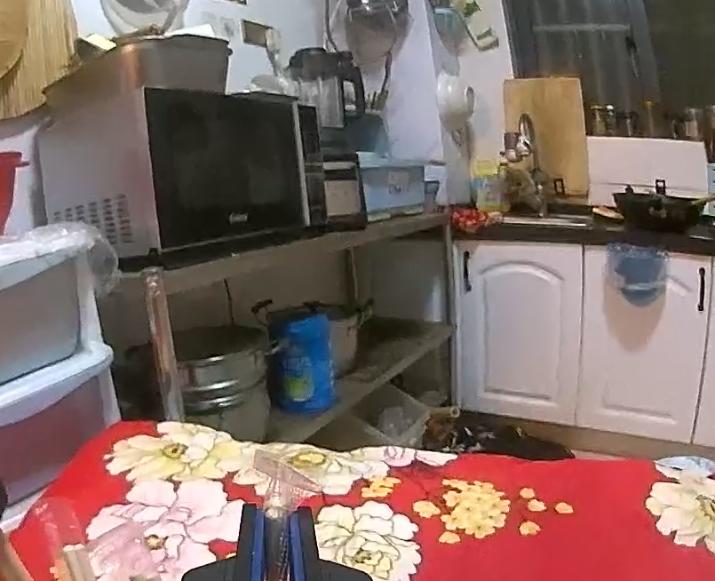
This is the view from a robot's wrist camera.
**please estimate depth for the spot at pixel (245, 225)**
927 millimeters from the camera.

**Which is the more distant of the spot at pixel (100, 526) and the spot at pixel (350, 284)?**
It's the spot at pixel (350, 284).

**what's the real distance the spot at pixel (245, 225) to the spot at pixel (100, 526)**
That's roughly 596 millimeters.

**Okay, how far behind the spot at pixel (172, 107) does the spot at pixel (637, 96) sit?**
Just about 1139 millimeters.

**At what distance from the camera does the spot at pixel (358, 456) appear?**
It's roughly 574 millimeters from the lens.

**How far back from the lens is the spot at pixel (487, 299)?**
1702 millimeters from the camera.

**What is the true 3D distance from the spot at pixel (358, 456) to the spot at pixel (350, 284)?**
~1352 millimeters

